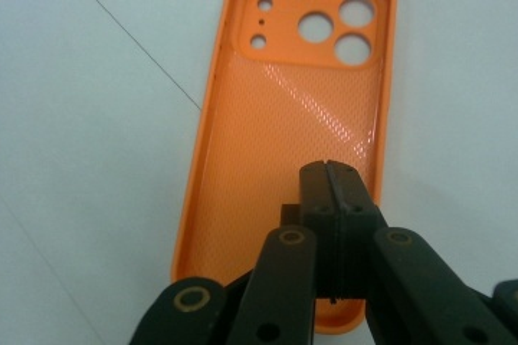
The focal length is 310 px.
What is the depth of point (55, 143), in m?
0.141
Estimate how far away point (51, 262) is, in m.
0.130
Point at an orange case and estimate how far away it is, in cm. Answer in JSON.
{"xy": [294, 109], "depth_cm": 13.5}
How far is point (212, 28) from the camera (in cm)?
14.9
